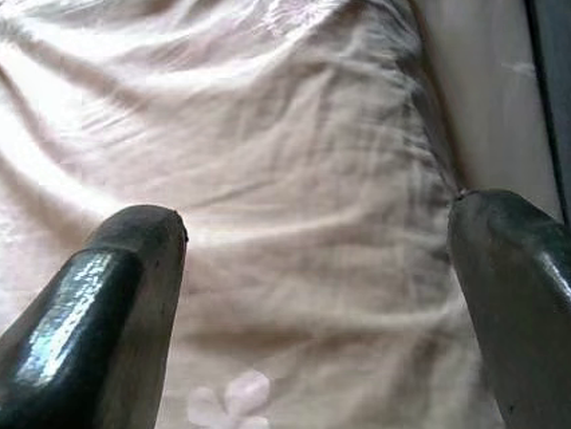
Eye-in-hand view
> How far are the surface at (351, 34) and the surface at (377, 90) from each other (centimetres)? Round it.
Somewhere around 5 cm.
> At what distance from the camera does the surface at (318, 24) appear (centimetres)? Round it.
34 cm or so.
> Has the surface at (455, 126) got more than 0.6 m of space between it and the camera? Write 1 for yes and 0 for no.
0
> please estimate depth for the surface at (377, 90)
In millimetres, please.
311 mm or so.
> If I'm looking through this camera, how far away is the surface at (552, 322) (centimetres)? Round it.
Roughly 7 cm.
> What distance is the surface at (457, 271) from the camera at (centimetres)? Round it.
Around 11 cm.
